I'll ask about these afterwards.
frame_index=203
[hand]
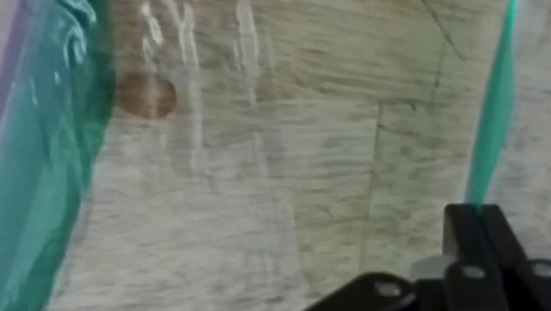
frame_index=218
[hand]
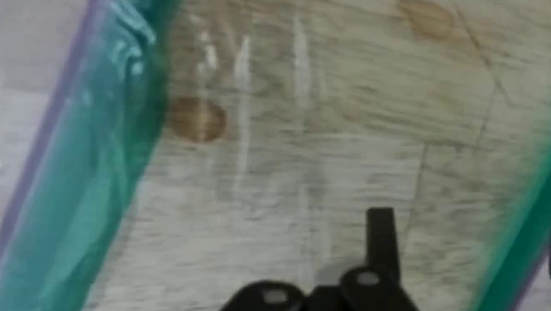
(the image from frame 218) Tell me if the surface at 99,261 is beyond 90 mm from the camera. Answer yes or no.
yes
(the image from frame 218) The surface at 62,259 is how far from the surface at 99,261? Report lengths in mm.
9
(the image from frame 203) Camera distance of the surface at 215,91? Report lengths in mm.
170
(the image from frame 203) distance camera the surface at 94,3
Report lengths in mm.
158
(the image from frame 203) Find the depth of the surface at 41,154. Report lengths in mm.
169
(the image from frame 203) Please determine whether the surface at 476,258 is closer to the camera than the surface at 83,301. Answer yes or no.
yes
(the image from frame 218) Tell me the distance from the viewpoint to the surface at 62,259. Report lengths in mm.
176
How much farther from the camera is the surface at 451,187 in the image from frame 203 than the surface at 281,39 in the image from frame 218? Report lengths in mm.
30
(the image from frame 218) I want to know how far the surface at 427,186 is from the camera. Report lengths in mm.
179
